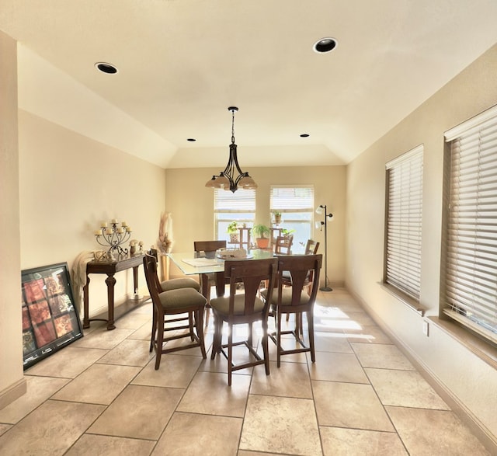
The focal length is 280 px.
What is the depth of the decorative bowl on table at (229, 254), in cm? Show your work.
Opposite edges: (216, 253), (247, 253)
Actual span ≈ 36.1 cm
Span in the image = 247 - 216 = 31 px
Depth = focal length · actual span / span in the image = 280 · 36.1 / 31 = 326.1 cm
